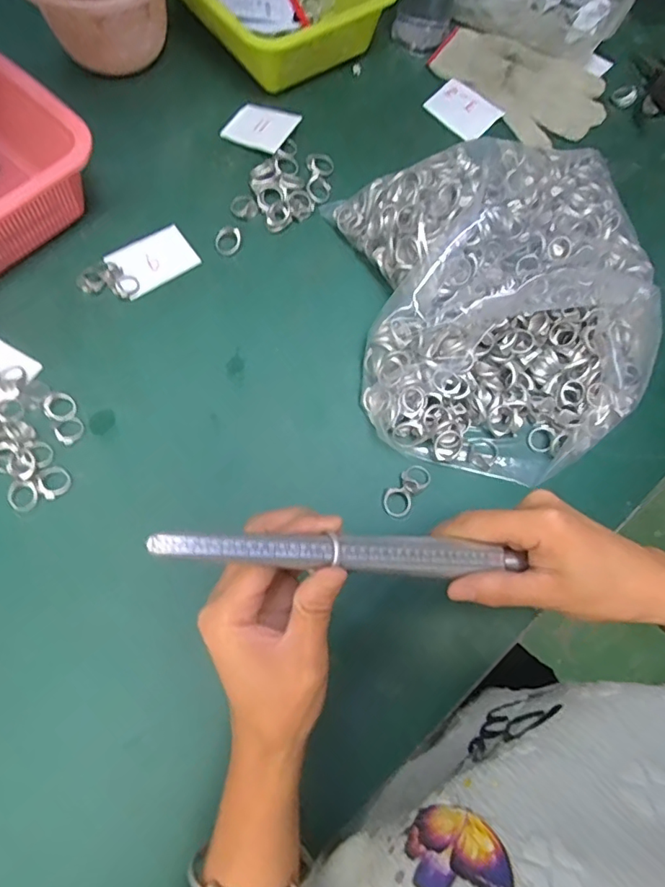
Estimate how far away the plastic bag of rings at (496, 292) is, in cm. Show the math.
Edges: (498, 139), (498, 479)
True size ≈ 30.1 cm
Size in pixels = 479 - 139 = 340 px
Focal length ≈ 520 px
Depth = focal length × true size / size in pixels = 520 × 30.1 / 340 = 46.0 cm
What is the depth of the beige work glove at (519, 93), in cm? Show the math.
Edges: (454, 28), (588, 131)
True size ≈ 19.3 cm
Size in pixels = √((588 - 454)² + (131 - 28)²) = 169 px
Depth = focal length × true size / size in pixels = 520 × 19.3 / 169 = 59.4 cm
